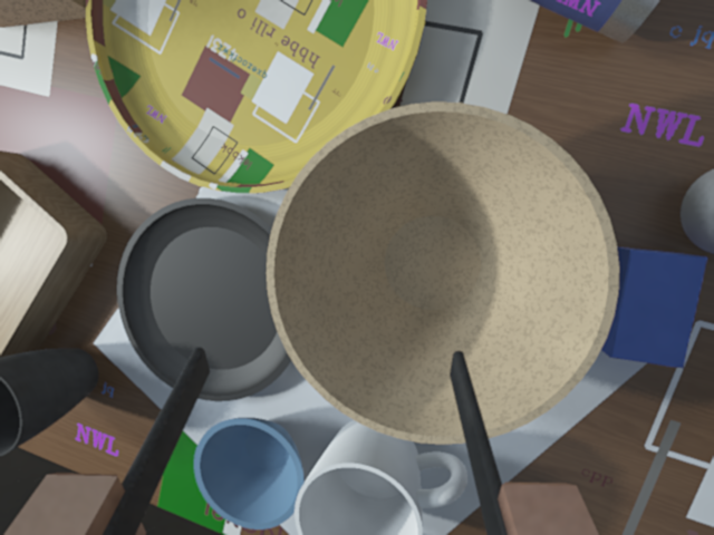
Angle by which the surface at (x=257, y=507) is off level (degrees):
63
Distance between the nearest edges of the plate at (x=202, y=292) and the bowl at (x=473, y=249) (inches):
1.5
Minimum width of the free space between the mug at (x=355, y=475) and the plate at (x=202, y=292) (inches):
2.4
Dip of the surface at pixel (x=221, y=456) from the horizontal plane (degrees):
60
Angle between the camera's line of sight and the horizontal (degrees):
76
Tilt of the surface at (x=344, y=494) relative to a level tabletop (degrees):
84
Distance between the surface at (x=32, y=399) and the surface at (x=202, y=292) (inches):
5.3
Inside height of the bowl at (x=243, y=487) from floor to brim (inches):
1.3
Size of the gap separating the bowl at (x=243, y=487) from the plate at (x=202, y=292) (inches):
0.6
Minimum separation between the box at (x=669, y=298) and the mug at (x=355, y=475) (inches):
4.4
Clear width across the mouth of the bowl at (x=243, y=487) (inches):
3.0
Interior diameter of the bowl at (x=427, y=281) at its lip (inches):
6.4
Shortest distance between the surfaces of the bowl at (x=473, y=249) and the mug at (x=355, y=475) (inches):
1.4
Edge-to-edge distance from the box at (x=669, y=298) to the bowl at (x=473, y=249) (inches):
1.9
